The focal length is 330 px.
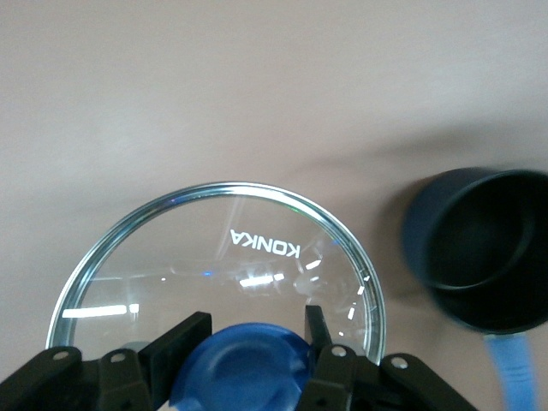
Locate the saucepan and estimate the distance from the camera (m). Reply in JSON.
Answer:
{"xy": [479, 252], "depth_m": 0.395}

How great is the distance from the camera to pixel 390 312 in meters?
0.424

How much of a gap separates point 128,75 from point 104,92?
1.34 inches

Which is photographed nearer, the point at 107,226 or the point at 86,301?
the point at 86,301

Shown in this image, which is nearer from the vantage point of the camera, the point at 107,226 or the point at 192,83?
the point at 192,83

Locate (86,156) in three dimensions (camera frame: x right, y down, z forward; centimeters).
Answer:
(-22.6, -6.3, 39.0)

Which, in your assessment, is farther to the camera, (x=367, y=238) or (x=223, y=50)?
(x=367, y=238)

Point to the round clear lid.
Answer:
(218,274)

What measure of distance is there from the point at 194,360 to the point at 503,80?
41.9cm

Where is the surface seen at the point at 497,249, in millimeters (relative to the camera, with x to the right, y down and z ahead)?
(263, 48, 393)

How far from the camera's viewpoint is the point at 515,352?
13.51 inches

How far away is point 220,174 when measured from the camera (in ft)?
1.286

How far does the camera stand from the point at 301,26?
0.356 m

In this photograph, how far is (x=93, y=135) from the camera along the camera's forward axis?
385mm

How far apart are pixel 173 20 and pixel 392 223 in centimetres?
33.8

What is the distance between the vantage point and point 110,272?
0.404 metres

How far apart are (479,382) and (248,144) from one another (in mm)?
438

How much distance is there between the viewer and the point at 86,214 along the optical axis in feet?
1.332

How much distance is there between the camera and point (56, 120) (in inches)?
15.04
